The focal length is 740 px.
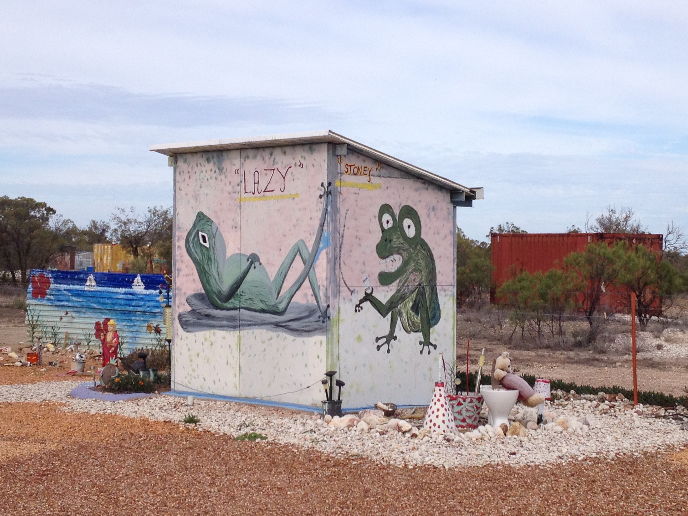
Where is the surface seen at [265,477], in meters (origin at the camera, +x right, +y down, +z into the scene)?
(-0.72, 2.00, 6.76)

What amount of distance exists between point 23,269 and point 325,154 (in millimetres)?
32917

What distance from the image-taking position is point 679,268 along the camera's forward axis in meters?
34.0

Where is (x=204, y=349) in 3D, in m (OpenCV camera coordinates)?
(-1.99, 1.30, 10.54)

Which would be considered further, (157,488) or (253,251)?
(253,251)

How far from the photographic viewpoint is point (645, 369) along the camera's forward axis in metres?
15.1

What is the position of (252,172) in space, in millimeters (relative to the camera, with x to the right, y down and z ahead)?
(-1240, -1173, 10099)

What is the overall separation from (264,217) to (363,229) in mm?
1348

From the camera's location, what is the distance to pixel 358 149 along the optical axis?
957 centimetres

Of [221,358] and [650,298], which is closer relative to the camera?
[221,358]

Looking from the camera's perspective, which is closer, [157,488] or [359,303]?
[157,488]

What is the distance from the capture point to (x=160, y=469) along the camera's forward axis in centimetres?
702

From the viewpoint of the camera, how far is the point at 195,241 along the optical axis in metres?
10.7

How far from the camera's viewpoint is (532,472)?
696 centimetres

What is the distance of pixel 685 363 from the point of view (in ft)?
51.7

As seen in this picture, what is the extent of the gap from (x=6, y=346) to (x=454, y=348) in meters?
11.7

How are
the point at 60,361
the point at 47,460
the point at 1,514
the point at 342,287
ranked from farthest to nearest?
the point at 60,361
the point at 342,287
the point at 47,460
the point at 1,514

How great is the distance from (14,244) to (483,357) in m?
35.0

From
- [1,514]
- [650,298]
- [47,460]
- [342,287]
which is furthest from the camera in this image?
[650,298]

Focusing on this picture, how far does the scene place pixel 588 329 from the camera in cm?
2061

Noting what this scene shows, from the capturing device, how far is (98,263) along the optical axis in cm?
3746

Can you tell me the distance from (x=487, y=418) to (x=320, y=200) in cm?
347

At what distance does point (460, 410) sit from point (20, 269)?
35.1 meters
